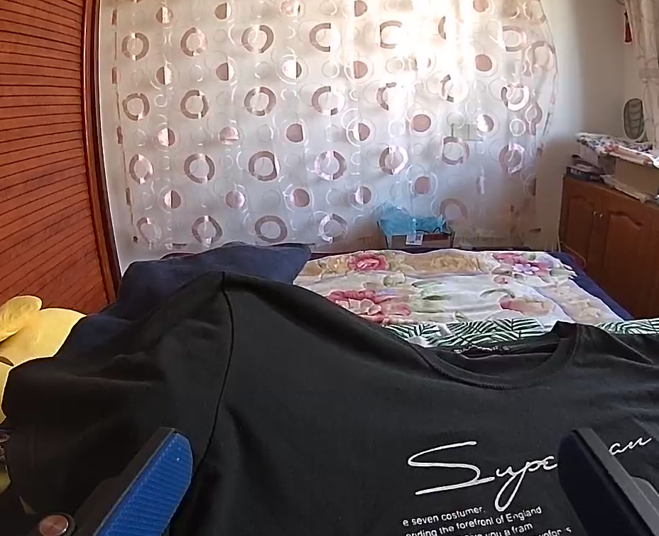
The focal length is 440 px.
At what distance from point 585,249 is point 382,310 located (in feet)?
4.64

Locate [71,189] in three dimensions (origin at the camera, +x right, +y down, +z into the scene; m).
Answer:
(-0.679, -0.219, 0.997)

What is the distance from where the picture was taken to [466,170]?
2.04 meters

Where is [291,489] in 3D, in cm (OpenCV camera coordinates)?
(-2.5, 12.9, 23.4)

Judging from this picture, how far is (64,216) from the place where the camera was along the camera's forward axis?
96.3cm

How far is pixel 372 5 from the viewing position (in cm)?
179.2

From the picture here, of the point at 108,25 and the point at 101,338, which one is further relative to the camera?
the point at 108,25

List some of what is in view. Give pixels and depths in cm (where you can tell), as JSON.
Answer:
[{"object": "dark blue cloth", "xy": [213, 267]}, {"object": "black T-shirt", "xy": [355, 402], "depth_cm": 30.3}]

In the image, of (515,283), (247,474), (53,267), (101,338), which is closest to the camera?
(247,474)

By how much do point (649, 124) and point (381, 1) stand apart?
4.756 ft

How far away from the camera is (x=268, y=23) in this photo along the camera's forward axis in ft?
5.93

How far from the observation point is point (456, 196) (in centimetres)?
208.7

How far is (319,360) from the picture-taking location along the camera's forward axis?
309 millimetres

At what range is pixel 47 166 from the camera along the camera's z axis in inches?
34.47

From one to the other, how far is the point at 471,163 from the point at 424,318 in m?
1.26

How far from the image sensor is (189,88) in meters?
1.89

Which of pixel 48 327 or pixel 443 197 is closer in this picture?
pixel 48 327

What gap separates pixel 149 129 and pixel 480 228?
5.649ft
